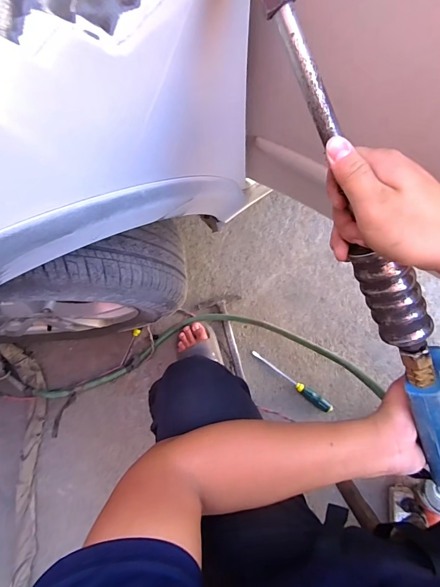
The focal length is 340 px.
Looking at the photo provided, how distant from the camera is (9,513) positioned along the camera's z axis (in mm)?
882

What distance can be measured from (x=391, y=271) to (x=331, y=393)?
2.330 feet

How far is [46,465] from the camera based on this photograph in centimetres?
89.4

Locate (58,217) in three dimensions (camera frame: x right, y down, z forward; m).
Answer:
(-0.153, -0.073, 0.323)

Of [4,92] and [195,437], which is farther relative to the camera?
[195,437]

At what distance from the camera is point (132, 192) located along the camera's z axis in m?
0.361

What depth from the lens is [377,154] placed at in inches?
9.80

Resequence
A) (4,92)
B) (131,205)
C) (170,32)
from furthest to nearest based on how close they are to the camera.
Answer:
(131,205) → (170,32) → (4,92)

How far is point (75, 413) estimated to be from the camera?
0.916 m

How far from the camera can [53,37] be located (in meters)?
0.220

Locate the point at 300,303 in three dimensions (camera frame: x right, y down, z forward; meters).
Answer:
(0.221, 0.029, 0.938)

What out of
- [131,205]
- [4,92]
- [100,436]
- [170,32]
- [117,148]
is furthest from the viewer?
[100,436]

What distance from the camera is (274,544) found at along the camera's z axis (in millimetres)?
445

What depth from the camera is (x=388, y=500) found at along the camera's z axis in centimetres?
83.9

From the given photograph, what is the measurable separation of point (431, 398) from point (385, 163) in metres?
0.239

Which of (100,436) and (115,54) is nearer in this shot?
(115,54)

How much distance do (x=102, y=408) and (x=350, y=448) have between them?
0.725 meters

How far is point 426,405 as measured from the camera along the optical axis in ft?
1.124

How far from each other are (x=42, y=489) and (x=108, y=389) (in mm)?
299

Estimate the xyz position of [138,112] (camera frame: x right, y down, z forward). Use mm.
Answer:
(-72, -160, 301)

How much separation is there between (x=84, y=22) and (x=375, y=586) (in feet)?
1.509

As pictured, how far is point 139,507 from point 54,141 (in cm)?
31.8

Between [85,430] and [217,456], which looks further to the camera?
[85,430]
